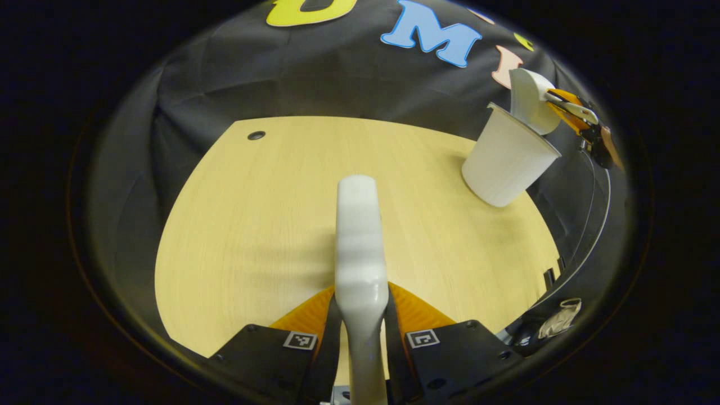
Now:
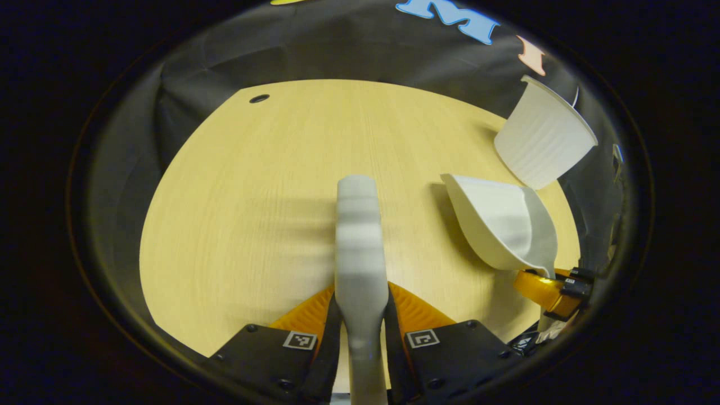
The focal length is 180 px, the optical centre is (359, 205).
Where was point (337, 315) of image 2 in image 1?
on the gripper
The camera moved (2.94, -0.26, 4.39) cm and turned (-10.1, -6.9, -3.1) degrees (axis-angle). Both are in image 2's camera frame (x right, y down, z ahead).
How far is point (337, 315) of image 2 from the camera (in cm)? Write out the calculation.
Same point in image 1: it moves with the camera, so can't triangulate
Depth ~ 9.8 cm
